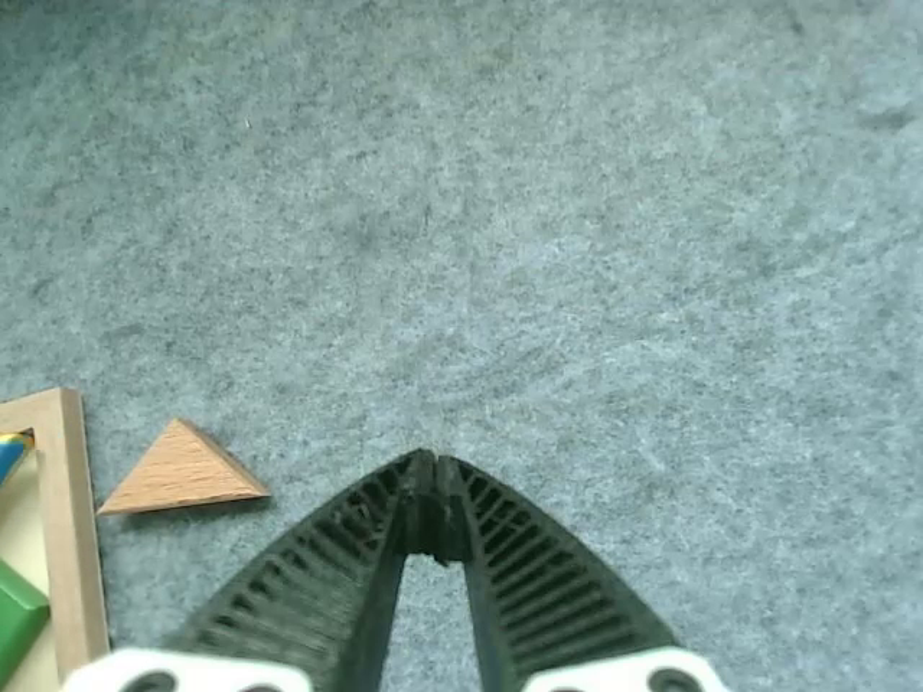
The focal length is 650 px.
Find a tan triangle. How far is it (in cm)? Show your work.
Location: (183, 469)
Edge pixels: (173, 421), (183, 504)
Span in pixels = √((183 - 173)² + (504 - 421)²) = 84 px
True span ≈ 2.3 cm
Depth = focal length · true span / span in pixels = 650 · 2.3 / 84 = 17.8 cm
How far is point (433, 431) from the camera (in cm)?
18.3
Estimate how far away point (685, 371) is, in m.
0.178
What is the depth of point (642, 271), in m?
0.186
